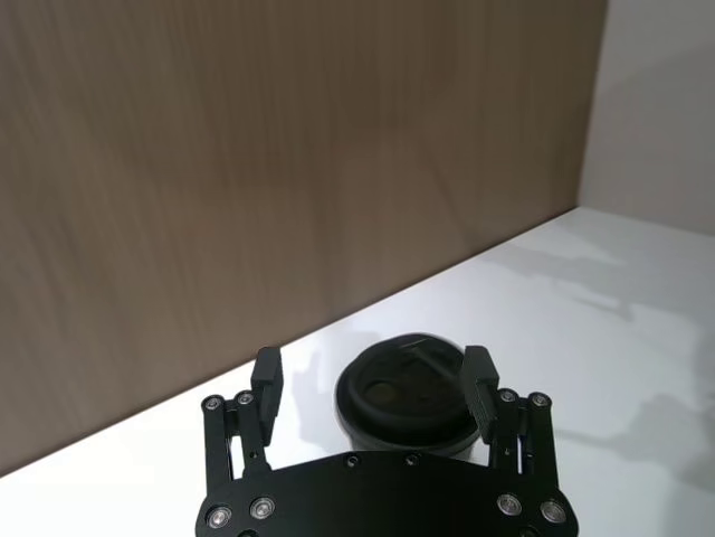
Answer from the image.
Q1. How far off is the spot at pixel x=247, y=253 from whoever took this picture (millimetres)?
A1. Roughly 401 millimetres from the viewpoint.

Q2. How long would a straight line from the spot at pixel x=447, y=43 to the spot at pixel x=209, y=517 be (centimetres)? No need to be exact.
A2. Approximately 48 centimetres.

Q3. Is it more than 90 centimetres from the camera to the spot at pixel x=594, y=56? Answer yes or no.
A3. no

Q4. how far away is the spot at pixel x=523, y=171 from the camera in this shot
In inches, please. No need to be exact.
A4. Depth: 25 inches.

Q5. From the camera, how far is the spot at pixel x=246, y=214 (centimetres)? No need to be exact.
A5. I'd say 39 centimetres.

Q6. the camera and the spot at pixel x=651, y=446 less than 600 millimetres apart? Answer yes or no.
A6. yes

